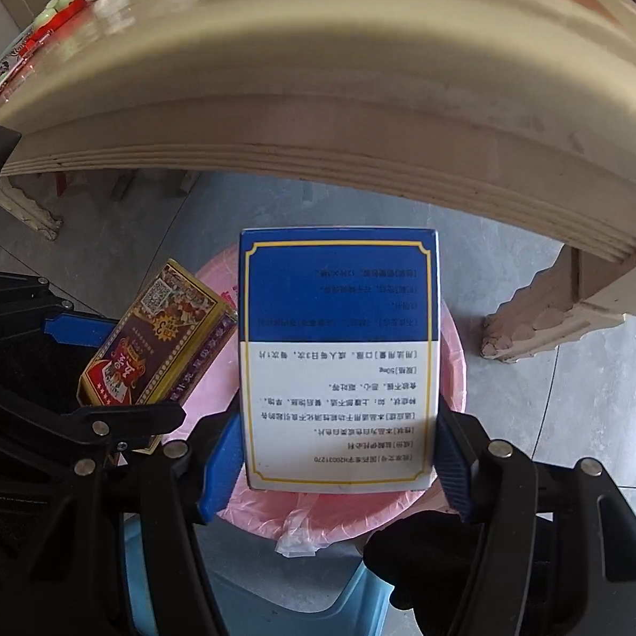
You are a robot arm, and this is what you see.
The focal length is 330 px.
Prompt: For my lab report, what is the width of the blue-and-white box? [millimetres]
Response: 60 mm

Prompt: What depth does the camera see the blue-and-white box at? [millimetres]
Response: 94 mm

